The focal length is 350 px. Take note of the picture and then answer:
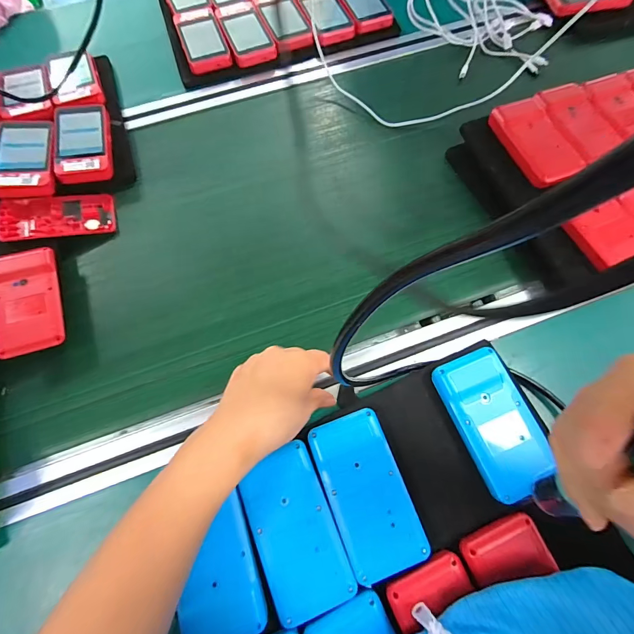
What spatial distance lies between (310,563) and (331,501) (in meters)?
0.046

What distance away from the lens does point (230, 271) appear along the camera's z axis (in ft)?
1.483

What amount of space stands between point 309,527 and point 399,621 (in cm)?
8.9

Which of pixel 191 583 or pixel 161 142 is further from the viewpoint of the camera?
pixel 161 142

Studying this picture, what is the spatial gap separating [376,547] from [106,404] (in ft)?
1.003

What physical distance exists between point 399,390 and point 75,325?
36.5 centimetres

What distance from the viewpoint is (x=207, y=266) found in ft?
1.491

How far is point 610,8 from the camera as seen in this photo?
577 mm

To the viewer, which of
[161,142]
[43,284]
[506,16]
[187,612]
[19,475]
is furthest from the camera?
[506,16]

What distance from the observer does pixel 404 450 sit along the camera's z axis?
0.320 metres

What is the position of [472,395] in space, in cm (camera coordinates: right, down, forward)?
(13.7, 6.9, 31.2)

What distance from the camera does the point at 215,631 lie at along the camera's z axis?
25.7 cm

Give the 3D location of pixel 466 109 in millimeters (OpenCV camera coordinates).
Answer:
(197, -273, 466)

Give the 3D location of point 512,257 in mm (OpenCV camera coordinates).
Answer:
(228, -69, 413)

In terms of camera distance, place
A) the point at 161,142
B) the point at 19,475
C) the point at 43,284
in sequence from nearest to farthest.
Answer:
the point at 19,475 → the point at 43,284 → the point at 161,142

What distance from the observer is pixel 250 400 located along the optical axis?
0.255m

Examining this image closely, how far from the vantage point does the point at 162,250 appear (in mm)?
454

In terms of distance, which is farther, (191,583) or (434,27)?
(434,27)

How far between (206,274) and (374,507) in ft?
1.064

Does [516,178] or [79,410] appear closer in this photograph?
[79,410]

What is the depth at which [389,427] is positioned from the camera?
32.8 cm

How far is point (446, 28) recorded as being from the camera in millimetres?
562

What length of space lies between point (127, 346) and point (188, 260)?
12.8cm
